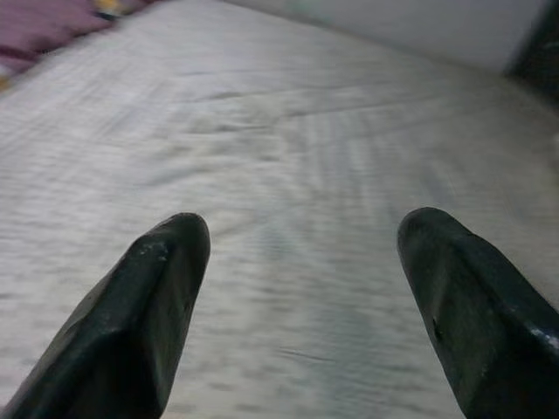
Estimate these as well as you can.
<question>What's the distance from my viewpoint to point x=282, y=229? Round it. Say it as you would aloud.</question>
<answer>Thirty-six centimetres.</answer>
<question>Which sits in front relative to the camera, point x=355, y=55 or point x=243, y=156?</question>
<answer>Point x=243, y=156.</answer>
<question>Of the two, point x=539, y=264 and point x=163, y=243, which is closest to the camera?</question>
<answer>Point x=163, y=243.</answer>
